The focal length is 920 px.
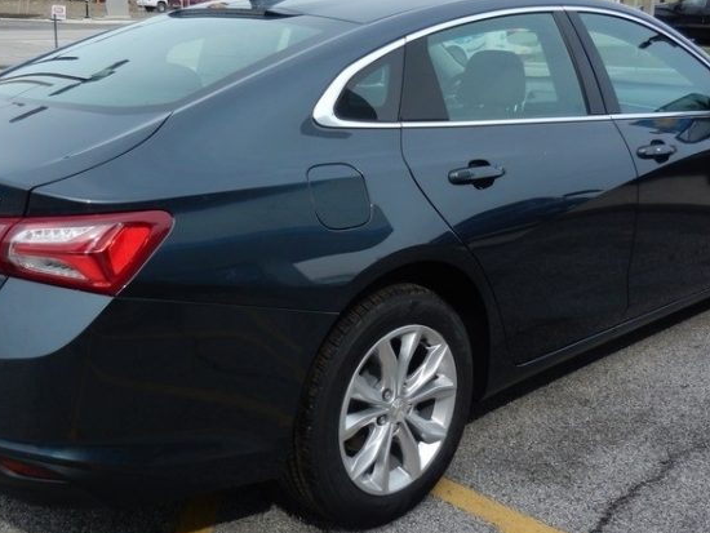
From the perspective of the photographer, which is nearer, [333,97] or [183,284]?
[183,284]

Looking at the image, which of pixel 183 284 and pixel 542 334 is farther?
pixel 542 334

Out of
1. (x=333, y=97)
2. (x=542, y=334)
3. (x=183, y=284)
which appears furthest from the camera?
(x=542, y=334)

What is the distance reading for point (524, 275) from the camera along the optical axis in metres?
3.25

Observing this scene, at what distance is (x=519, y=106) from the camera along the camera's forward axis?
3394 mm

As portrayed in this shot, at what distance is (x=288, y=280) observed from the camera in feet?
8.16

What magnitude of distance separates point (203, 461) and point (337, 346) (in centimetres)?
49

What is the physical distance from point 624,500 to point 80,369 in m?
1.92

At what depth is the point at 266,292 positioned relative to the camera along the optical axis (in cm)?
245

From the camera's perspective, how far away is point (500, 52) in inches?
134

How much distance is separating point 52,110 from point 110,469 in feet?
3.76

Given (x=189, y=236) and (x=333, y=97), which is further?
(x=333, y=97)

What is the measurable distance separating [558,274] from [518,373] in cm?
39

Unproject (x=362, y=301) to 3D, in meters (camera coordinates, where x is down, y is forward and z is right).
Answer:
(0.10, 2.74, 0.02)

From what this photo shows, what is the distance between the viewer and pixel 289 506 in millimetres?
3038

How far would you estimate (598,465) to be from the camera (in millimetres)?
3410

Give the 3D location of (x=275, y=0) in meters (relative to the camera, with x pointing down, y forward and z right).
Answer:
(-1.04, 3.53, -0.31)

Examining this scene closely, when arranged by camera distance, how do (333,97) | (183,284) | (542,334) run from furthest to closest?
(542,334)
(333,97)
(183,284)

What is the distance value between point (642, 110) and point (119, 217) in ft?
8.22

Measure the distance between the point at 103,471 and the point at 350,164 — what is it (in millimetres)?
1092

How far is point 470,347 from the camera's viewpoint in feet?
10.4

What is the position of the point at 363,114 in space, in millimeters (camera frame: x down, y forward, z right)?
(-475, 2849, 26)

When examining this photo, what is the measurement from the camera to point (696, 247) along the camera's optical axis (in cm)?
419
